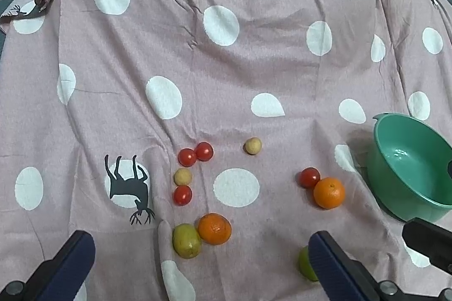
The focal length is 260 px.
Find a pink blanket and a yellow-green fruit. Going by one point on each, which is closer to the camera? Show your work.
Pink blanket: at (225, 36), depth: about 39.6 cm
Yellow-green fruit: at (186, 240), depth: about 29.0 cm
Depths: 29.0 < 39.6
Answer: yellow-green fruit
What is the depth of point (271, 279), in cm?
26.3
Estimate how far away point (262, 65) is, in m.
0.432
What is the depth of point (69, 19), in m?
0.339
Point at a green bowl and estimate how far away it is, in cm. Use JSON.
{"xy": [409, 157], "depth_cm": 38.2}
